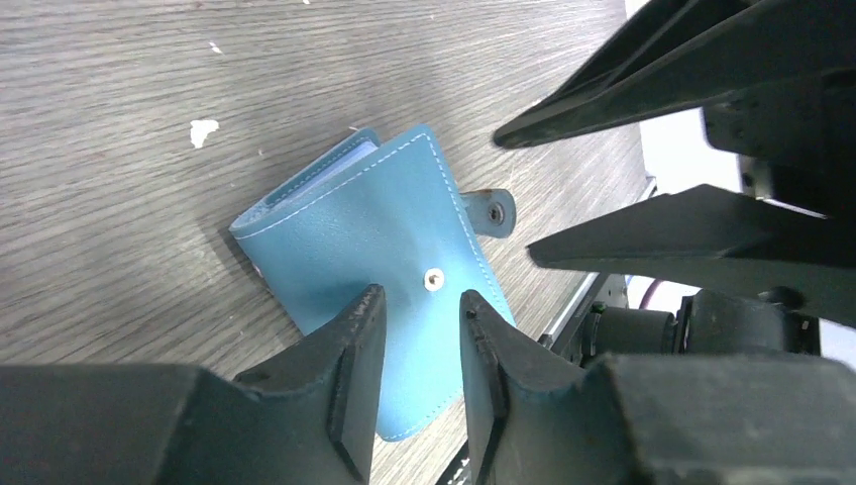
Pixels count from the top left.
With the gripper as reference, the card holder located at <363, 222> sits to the left.
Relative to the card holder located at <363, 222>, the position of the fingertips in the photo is lower.
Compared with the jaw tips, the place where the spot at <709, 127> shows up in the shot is higher.
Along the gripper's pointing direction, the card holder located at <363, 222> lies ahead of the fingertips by 1.6 centimetres.
